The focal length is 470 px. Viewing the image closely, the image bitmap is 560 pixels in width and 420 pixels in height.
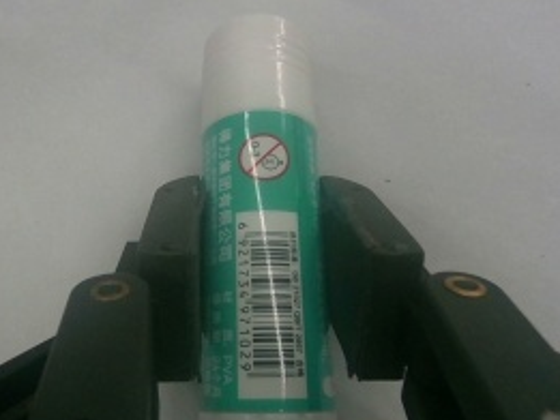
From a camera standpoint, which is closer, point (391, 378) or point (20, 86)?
point (391, 378)

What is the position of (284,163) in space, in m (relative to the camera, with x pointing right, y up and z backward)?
(0.000, 0.008, -0.087)

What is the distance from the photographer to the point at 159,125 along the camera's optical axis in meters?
0.118

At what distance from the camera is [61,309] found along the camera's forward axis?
3.85 inches

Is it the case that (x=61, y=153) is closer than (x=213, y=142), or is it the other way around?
(x=213, y=142)

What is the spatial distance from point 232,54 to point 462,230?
6.8cm

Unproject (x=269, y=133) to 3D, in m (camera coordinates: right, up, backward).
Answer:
(-0.002, 0.014, -0.088)

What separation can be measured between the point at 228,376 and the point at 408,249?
0.114 feet

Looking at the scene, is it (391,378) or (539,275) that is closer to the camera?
(391,378)

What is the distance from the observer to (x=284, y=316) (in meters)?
0.077

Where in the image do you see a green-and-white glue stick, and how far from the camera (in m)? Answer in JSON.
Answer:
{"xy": [260, 253], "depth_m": 0.080}

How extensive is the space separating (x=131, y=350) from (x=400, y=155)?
88 millimetres

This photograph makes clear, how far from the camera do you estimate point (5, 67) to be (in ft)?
0.392

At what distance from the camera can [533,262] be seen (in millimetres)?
116

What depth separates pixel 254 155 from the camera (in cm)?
8.6

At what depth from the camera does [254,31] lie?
9.6cm

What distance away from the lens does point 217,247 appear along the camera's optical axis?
0.270ft

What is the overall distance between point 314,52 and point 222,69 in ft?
0.151
